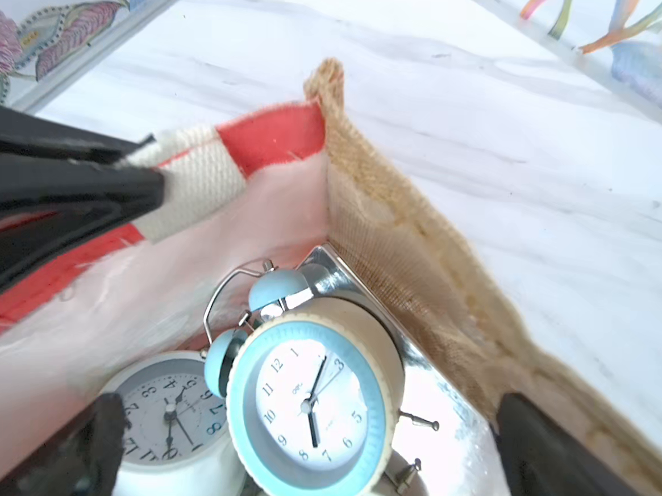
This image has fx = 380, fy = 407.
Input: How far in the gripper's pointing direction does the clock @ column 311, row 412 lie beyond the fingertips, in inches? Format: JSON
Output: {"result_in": 2.2}
